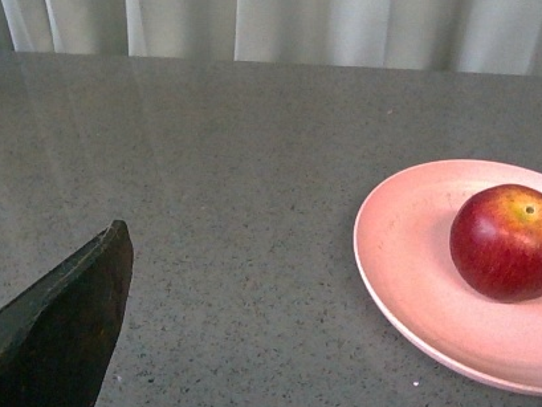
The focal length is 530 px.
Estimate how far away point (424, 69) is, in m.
0.744
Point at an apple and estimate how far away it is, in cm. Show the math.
Pixel: (506, 239)
Endpoints: (493, 297), (520, 186)
Apparent size = sqrt((520 - 493)**2 + (297 - 186)**2) = 114 px
Actual size ~ 7.9 cm
Distance = focal length * actual size / apparent size = 530 * 7.9 / 114 = 36.7 cm
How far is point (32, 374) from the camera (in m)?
0.069
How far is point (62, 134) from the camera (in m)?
0.586
